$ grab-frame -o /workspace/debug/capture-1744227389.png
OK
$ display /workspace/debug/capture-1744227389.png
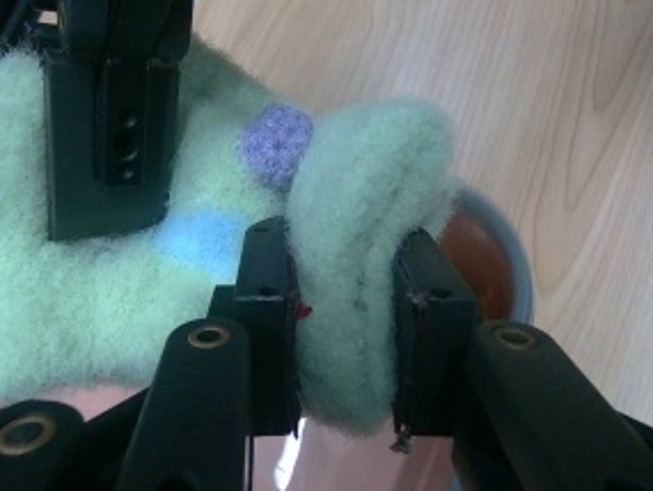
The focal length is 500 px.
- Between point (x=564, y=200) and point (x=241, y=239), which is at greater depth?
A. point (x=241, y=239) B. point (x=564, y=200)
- B.
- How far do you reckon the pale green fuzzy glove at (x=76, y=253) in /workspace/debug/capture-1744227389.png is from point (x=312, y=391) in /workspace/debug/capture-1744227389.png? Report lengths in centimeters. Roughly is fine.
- 5 cm
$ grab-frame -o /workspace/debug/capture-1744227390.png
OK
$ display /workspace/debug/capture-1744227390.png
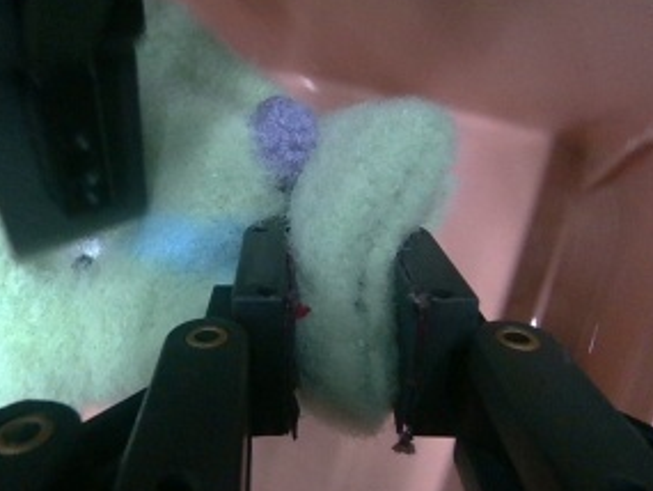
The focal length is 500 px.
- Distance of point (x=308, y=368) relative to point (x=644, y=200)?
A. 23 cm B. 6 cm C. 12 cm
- C.
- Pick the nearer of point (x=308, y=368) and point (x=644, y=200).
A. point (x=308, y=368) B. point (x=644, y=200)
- A.
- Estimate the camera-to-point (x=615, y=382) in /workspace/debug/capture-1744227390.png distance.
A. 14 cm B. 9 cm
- A.
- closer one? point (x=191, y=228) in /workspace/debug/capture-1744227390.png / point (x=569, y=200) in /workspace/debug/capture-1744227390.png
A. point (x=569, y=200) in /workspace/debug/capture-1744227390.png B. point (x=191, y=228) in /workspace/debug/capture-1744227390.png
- B.
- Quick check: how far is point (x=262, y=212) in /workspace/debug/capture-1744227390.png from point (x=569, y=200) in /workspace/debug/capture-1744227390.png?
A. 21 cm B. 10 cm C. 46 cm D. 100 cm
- B.
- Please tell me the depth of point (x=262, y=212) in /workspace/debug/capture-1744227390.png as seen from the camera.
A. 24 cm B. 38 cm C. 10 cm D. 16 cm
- C.
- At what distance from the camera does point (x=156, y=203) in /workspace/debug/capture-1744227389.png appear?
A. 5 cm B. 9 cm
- B.
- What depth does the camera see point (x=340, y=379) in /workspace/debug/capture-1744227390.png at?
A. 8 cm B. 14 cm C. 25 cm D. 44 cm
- A.
